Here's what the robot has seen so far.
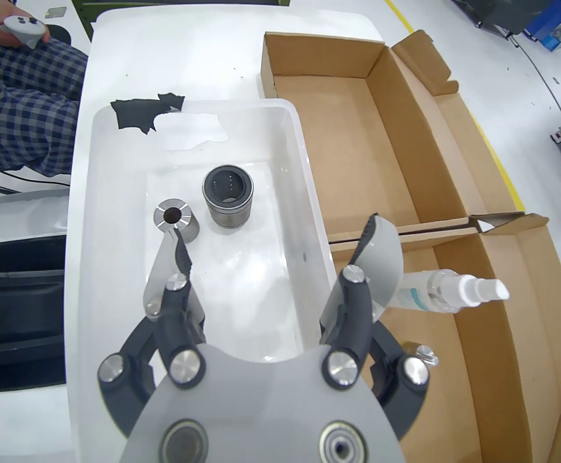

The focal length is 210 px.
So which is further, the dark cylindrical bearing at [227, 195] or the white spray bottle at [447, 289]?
the dark cylindrical bearing
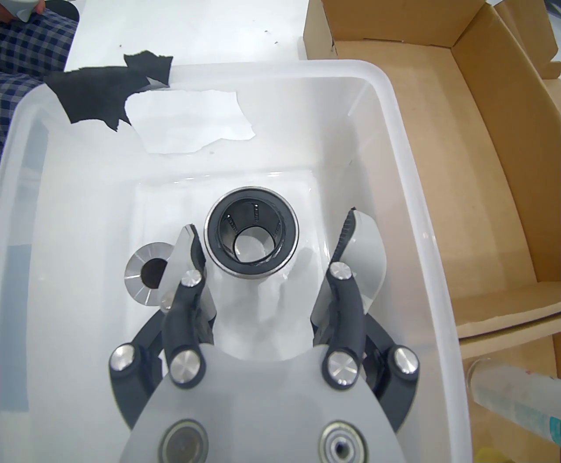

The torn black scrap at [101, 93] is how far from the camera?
about 10.6 cm
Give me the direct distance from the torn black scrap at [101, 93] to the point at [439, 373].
about 20.6 cm
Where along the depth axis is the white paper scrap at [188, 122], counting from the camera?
about 13.1 cm
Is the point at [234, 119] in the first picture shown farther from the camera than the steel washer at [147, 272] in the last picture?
yep
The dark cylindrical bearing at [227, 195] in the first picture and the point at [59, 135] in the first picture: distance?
about 35.1 cm
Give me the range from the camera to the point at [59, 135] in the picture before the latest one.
about 34.2 cm
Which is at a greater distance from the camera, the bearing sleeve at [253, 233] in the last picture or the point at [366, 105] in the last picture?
the bearing sleeve at [253, 233] in the last picture
